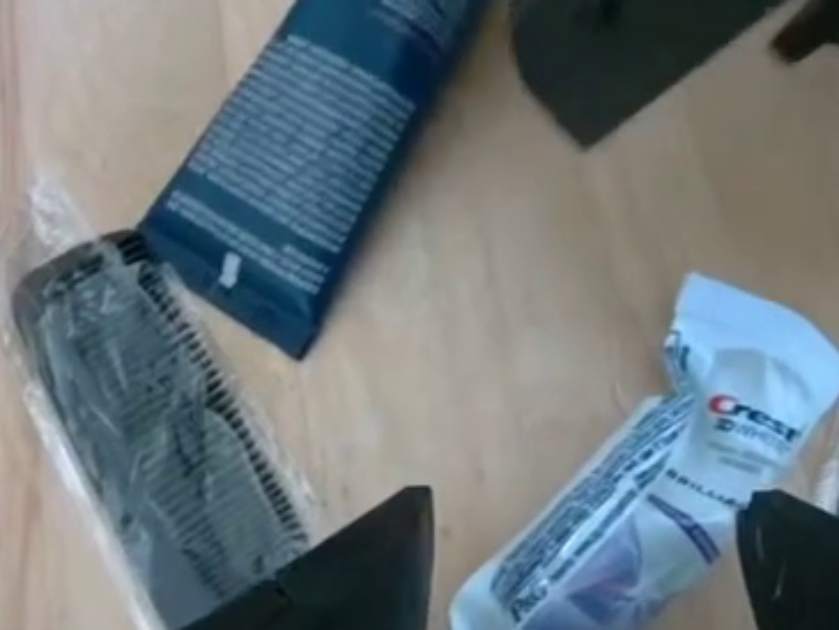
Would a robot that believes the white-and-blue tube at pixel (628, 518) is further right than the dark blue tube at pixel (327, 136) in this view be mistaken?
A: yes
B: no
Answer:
B
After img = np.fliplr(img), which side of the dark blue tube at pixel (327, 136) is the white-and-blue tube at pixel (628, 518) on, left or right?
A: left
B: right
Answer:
A
